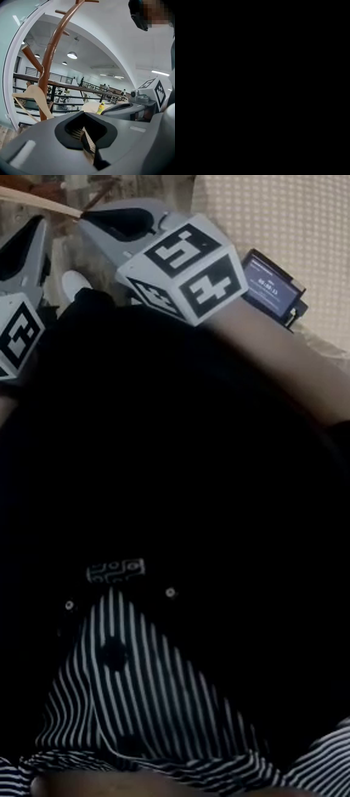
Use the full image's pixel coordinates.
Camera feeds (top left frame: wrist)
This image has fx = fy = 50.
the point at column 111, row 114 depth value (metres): 0.10
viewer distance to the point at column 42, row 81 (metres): 0.14
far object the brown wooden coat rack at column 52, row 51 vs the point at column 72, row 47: point at column 72, row 47
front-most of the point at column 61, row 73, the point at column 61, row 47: point at column 61, row 47
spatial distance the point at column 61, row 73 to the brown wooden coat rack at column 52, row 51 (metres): 6.55
